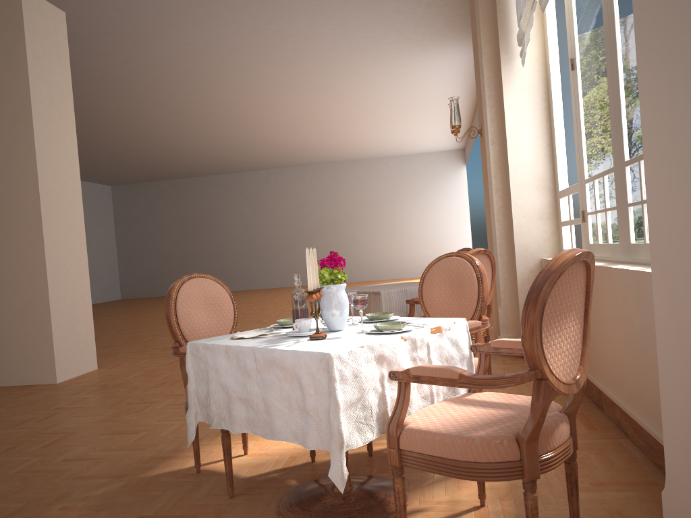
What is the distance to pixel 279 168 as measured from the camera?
20064 millimetres

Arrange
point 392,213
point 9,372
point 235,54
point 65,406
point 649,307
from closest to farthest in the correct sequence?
point 649,307, point 65,406, point 9,372, point 235,54, point 392,213

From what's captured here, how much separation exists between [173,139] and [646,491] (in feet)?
44.6

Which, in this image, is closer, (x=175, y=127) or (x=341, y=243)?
(x=175, y=127)

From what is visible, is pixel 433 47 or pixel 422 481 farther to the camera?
pixel 433 47

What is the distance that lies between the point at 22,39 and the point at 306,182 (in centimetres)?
1467

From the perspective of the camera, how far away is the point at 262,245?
66.4ft

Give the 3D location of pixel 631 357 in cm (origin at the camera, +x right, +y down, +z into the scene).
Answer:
(127, 41, 266)

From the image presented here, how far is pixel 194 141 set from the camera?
14612 mm

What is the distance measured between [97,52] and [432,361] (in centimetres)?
784

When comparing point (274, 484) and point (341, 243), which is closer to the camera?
point (274, 484)

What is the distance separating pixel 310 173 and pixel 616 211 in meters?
17.1

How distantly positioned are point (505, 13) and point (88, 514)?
4.49 meters

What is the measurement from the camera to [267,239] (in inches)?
796

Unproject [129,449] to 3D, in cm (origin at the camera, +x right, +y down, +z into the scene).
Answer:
(-117, 100, 326)

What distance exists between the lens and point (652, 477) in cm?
234

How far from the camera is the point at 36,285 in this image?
5453 mm

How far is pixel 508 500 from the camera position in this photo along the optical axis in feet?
7.34

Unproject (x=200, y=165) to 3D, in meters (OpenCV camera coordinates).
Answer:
(-4.41, -3.07, 18.24)

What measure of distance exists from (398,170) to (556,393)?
717 inches

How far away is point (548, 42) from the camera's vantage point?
4.63 meters

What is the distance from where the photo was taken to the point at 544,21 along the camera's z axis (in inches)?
185

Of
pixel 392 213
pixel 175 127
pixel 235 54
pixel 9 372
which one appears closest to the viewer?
pixel 9 372
